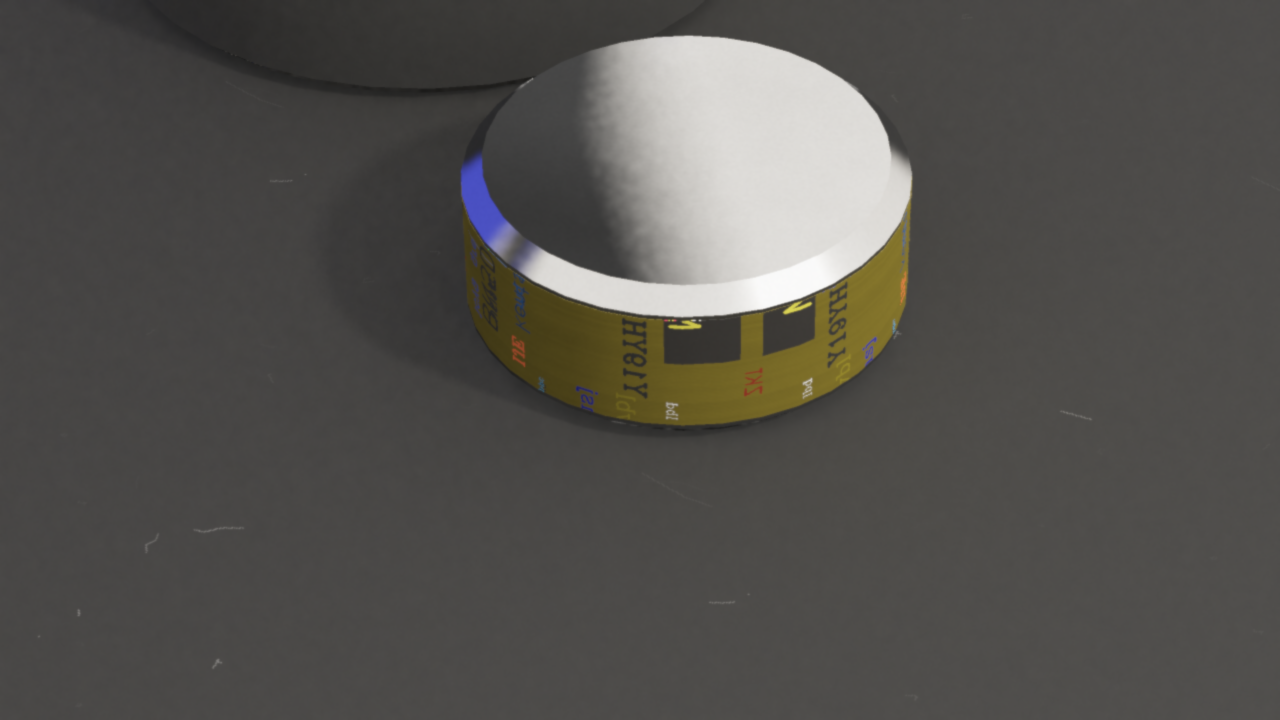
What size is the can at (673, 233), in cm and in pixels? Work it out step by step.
True size: about 8.3 cm
Edge pixels: (464, 233), (909, 233)
Apparent size = 909 - 464 = 445 px
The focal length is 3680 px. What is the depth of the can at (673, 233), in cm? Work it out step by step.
Distance = focal length * true size / apparent size = 3680 * 8.3 / 445 = 68.6 cm
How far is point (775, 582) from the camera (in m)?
0.654
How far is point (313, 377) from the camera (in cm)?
69.8
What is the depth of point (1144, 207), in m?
0.735
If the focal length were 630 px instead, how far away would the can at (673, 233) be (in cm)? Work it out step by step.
Distance = focal length * true size / apparent size = 630 * 8.3 / 445 = 11.8 cm
